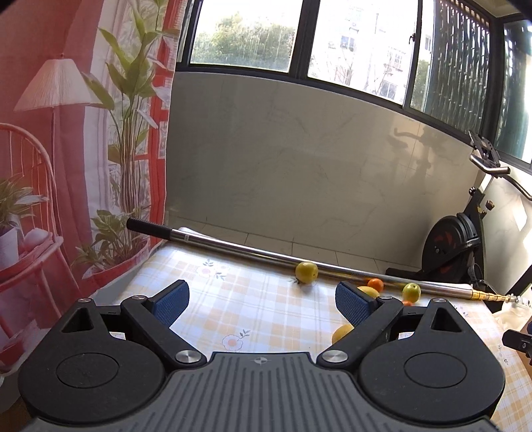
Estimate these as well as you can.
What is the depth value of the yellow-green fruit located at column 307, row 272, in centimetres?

About 51.0 centimetres

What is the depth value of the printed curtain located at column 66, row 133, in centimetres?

About 45.8 centimetres

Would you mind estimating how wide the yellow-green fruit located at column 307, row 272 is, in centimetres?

About 5.1 centimetres

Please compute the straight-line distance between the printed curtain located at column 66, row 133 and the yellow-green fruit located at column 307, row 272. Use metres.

About 0.681 metres

